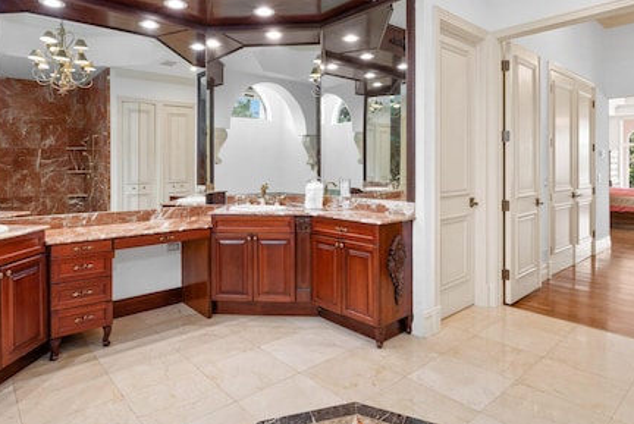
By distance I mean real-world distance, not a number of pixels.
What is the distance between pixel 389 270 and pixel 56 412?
6.98ft

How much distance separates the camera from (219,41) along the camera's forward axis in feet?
11.7

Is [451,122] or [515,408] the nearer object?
[515,408]

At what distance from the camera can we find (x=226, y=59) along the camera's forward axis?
11.9 feet

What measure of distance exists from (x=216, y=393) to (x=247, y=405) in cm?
22

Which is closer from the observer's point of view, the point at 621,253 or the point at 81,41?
the point at 81,41

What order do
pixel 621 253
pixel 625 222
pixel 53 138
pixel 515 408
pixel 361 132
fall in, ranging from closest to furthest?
pixel 515 408, pixel 53 138, pixel 361 132, pixel 621 253, pixel 625 222

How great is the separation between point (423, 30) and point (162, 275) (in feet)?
9.63

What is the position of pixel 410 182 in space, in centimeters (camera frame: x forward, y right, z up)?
(315, 69, 23)

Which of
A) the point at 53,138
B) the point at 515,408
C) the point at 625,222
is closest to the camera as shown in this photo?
the point at 515,408

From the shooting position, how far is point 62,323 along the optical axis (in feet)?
8.85

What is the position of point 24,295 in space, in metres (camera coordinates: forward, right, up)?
(2.45, -1.75, -0.49)

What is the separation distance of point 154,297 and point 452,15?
337 cm

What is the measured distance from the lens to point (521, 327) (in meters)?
3.40

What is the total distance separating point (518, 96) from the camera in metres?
3.86

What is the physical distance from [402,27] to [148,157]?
89.7 inches

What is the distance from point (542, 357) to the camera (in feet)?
9.56

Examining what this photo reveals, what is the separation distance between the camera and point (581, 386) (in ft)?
8.40

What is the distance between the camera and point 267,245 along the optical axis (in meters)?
3.37

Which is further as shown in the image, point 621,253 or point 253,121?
point 621,253

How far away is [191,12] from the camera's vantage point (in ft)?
10.7

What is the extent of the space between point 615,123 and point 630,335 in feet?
33.4

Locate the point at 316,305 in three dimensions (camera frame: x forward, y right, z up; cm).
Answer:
(354, -2, -76)
